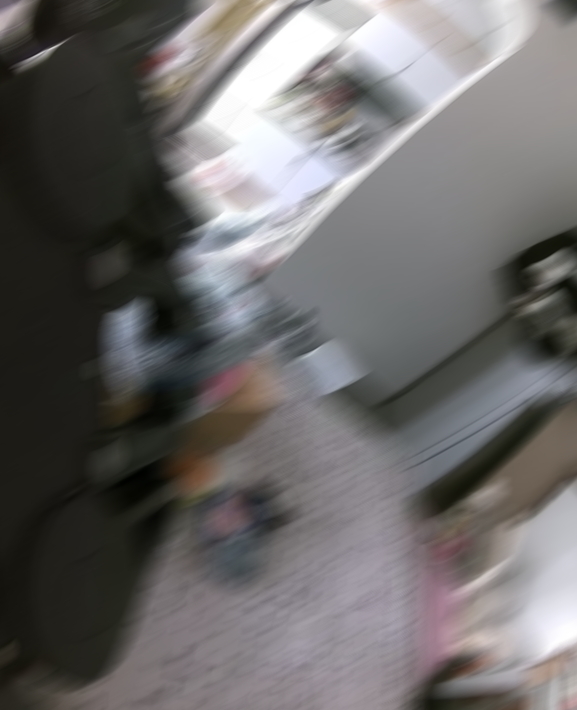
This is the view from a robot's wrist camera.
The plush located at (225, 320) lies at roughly 156 mm from the camera.
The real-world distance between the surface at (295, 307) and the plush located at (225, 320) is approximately 1380 mm.
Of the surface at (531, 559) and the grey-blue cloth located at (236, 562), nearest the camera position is the grey-blue cloth located at (236, 562).
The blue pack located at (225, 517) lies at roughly 321 mm from the camera.
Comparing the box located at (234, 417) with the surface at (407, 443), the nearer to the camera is the box located at (234, 417).
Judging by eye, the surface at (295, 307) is 1513 mm from the camera.
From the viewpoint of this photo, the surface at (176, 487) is 83 mm away.
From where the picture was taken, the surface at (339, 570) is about 385 mm away.
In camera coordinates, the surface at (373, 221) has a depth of 1218 mm.
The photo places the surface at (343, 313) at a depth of 1488 mm.
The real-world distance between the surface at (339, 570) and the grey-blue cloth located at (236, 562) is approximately 173 mm.
